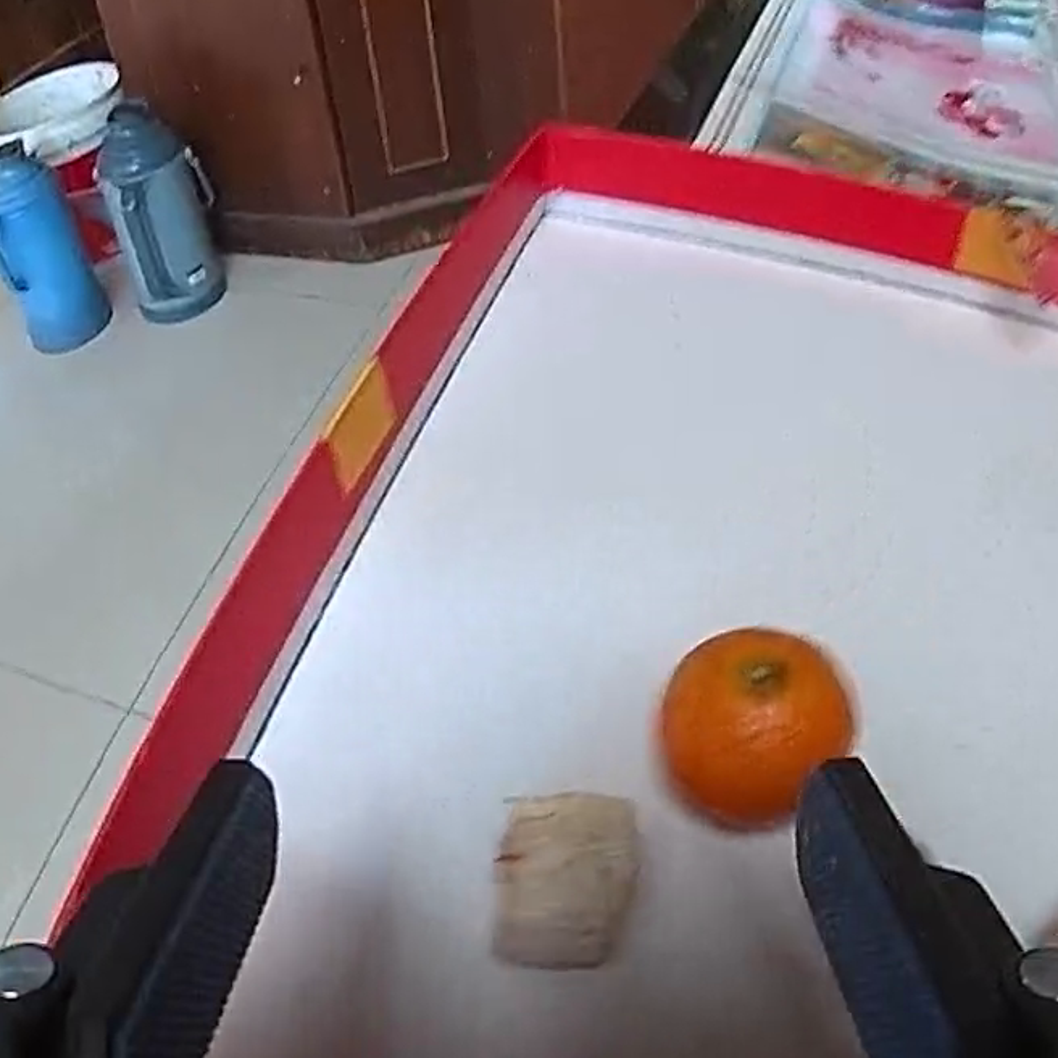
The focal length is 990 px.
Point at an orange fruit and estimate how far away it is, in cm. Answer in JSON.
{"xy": [752, 713], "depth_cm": 14.6}
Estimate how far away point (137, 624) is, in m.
1.15
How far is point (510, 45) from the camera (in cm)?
142.8
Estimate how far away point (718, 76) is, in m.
0.37
